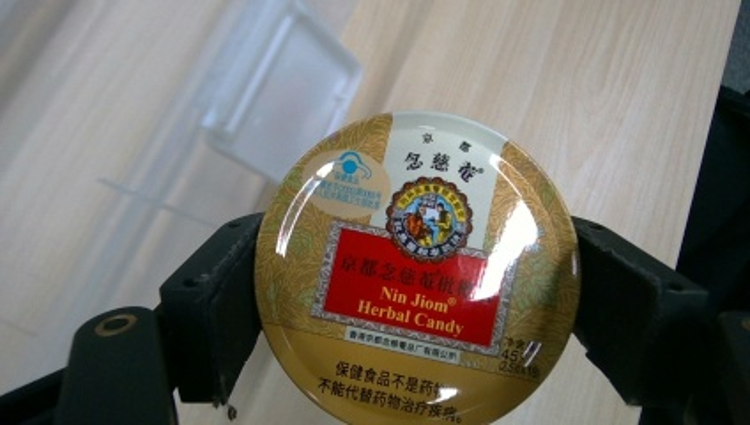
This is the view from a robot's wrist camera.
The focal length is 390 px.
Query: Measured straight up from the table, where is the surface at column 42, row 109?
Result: It's 0 millimeters up.
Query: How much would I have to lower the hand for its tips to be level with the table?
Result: The tips are 105 millimeters up.
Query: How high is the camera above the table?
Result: The camera is at 218 millimeters.
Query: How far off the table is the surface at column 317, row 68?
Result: It's 63 millimeters up.
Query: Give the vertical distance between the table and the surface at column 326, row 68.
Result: Its height is 59 millimeters.
